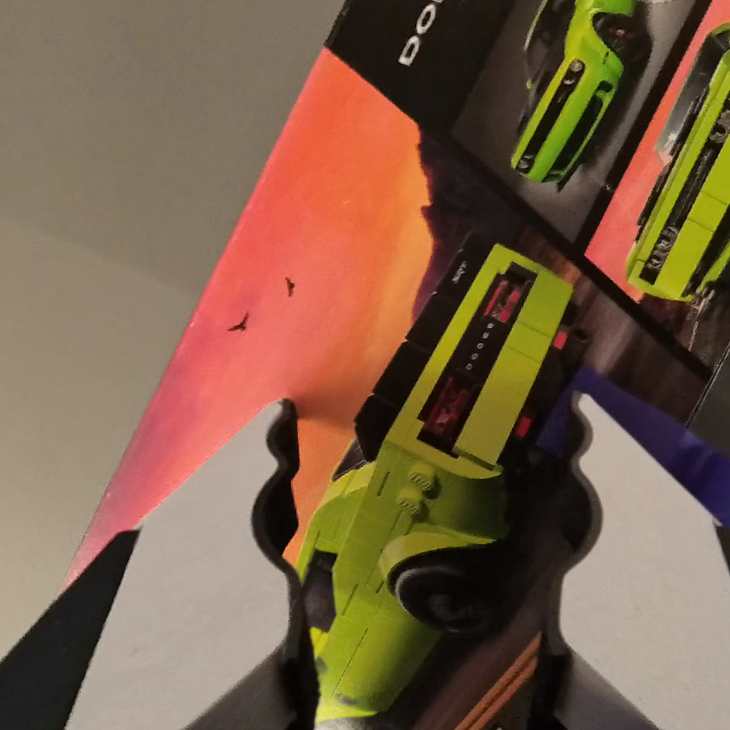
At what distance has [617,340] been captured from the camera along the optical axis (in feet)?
0.505

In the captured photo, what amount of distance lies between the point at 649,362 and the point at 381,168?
3.68 inches

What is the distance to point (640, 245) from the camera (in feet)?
0.511

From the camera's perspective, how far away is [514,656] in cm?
14.5

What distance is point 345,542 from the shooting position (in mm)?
153

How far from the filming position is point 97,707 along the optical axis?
0.064 metres

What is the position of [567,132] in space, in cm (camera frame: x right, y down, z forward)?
(5.9, -6.4, 16.1)

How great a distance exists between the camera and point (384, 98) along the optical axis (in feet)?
0.550

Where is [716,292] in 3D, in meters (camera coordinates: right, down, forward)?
(0.102, -0.020, 0.152)

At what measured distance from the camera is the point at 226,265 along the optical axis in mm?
168

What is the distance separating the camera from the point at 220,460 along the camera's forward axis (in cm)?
11.0

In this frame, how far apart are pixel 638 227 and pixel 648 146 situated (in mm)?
23

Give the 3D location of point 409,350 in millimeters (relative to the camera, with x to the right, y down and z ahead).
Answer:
(14, -3, 159)

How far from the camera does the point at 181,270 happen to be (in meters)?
0.268
